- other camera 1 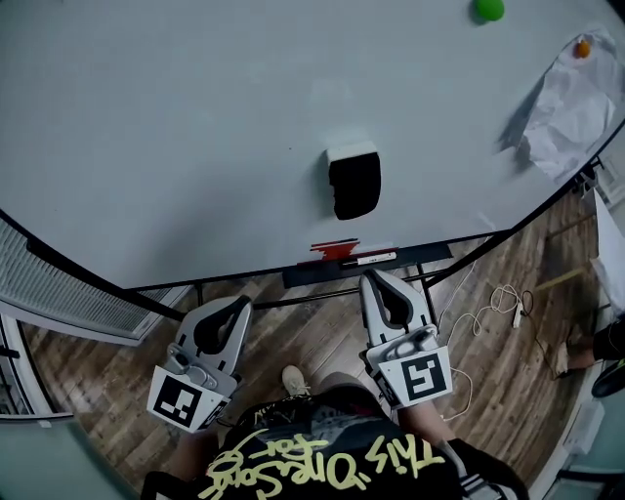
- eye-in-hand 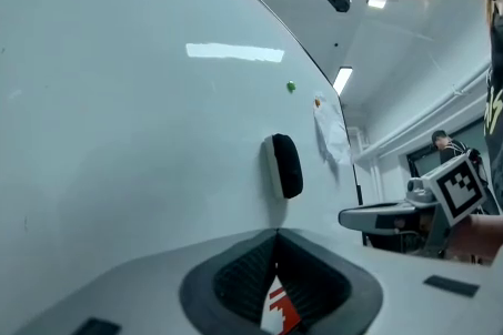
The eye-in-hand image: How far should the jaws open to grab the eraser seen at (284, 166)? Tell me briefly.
That'd be about 6cm.
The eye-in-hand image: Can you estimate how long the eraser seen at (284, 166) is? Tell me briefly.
12cm.
